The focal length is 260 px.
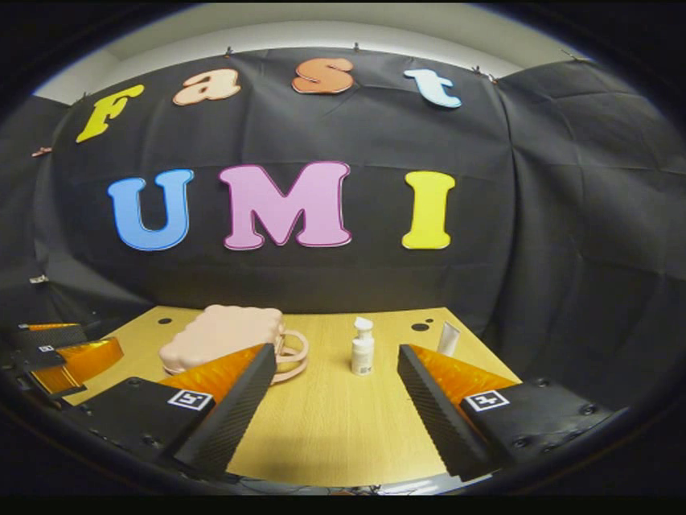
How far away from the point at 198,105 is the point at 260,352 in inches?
34.02

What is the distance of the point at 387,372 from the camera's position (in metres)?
0.530

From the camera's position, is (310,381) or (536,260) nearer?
(310,381)

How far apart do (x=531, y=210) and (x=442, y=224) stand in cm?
37.2

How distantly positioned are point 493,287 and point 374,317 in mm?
471

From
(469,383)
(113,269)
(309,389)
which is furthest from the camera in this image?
(113,269)

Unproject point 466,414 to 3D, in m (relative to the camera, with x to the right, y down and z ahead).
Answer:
(0.045, 0.064, 0.069)

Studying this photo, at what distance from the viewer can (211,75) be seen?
581mm

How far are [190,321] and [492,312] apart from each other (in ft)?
3.650

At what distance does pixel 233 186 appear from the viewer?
644mm

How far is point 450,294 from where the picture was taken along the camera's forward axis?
2.741ft

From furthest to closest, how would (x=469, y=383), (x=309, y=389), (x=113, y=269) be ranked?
(x=113, y=269) > (x=309, y=389) > (x=469, y=383)

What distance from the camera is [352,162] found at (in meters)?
0.675

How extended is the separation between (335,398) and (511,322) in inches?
29.40

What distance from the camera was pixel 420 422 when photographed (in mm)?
363

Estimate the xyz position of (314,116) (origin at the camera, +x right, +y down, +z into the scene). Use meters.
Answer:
(-0.077, -0.462, 0.635)

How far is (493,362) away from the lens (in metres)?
0.514

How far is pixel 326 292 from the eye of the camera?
31.19 inches

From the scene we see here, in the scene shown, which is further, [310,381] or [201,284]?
[201,284]

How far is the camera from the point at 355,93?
0.633 meters

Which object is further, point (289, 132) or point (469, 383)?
point (289, 132)

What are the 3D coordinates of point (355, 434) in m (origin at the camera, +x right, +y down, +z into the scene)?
(0.025, 0.347, 0.344)

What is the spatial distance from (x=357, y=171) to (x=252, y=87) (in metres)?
0.464
